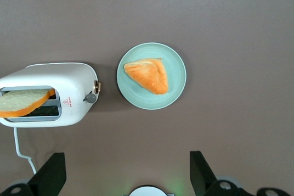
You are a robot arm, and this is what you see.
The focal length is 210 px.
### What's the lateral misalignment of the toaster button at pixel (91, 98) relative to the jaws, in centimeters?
For the toaster button at pixel (91, 98): 11.5 cm left.

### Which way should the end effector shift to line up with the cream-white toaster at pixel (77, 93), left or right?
Left, judging by the image.

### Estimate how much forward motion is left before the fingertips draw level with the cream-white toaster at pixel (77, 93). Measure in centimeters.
I'd say 33.1 cm.

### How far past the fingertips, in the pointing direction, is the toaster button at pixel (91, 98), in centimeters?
34.8 cm or so.

